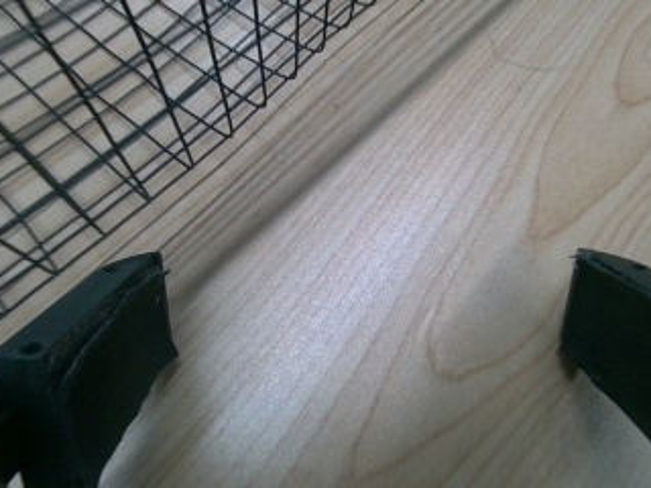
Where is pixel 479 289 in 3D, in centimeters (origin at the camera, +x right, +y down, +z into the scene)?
(3.6, 1.1, 10.5)

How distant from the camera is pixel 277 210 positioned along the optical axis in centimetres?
11.4

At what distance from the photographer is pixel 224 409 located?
0.309 feet

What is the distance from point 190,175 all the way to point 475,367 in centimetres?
8.6

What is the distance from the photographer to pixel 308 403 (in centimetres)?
9.5

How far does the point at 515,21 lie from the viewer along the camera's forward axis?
14.3 cm

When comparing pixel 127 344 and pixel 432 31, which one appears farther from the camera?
pixel 432 31

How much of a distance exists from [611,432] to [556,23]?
123mm

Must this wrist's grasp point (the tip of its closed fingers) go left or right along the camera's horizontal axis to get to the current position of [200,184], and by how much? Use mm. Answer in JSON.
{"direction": "left", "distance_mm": 42}

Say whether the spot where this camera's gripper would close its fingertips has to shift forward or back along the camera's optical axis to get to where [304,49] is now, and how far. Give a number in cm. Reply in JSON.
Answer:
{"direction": "forward", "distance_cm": 2.4}

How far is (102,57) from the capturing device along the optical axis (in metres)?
0.14

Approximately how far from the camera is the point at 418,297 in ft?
0.34

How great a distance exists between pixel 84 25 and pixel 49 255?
3.28 inches

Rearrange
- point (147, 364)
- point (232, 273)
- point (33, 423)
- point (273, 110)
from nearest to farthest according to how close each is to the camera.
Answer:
point (33, 423) → point (147, 364) → point (232, 273) → point (273, 110)

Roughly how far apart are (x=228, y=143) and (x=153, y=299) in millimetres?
58

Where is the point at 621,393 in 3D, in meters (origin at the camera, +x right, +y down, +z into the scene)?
(0.050, 0.025, 0.075)

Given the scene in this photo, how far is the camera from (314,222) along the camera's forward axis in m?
0.11

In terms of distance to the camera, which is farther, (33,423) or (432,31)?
(432,31)

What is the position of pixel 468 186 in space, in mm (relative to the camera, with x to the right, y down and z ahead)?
(38, -15, 117)

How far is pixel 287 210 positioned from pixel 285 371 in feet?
0.13

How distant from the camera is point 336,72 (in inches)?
5.23

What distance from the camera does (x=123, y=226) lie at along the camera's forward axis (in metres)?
0.11

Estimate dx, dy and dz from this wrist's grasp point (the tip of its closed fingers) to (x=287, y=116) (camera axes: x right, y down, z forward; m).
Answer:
(-0.019, -0.044, 0.014)

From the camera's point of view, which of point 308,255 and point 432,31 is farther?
point 432,31

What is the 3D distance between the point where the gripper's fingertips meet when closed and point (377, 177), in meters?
0.03

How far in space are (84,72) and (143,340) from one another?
0.333 ft

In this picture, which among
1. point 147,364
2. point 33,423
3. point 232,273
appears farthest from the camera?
point 232,273
